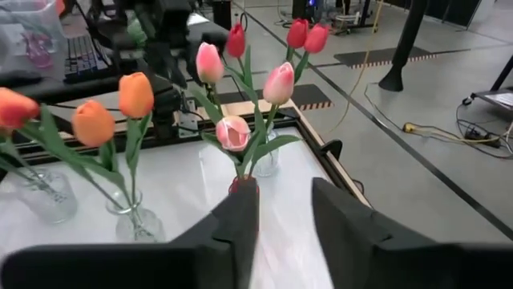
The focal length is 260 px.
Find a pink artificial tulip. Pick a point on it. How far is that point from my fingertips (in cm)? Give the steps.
Where the fingertips would meet: pixel (285, 190), depth ~ 10.9 cm
Pink artificial tulip: pixel (209, 67), depth ~ 28.3 cm
Forward = object depth - fingertip depth = 28.3 - 10.9 = 17.4 cm
Right of the fingertips ~ -6.6 cm
Down from the fingertips ~ -10.5 cm
Distance = sqrt(forward**2 + right**2 + down**2) = sqrt(17.4**2 + (-6.6)**2 + (-10.5)**2) = 21.4 cm
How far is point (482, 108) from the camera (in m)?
2.529
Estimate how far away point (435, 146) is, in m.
2.084
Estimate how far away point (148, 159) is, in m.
0.662
